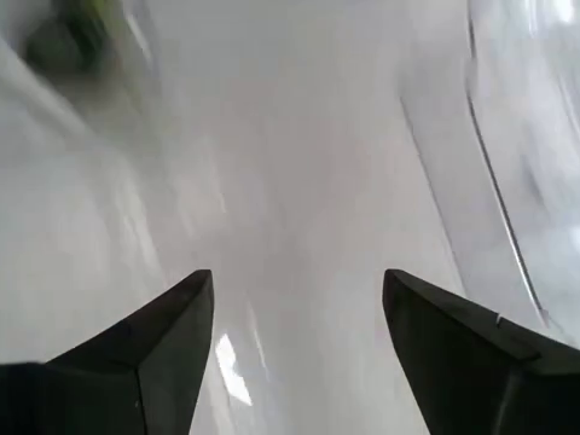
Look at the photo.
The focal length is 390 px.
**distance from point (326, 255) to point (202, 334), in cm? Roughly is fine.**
22 cm

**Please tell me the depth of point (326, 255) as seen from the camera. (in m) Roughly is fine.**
0.31 m

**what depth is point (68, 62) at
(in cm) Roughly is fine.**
28 cm

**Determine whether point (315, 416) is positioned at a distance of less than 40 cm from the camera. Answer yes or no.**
yes

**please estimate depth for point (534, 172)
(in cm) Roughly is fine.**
35 cm

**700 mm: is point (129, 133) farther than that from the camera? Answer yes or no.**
no

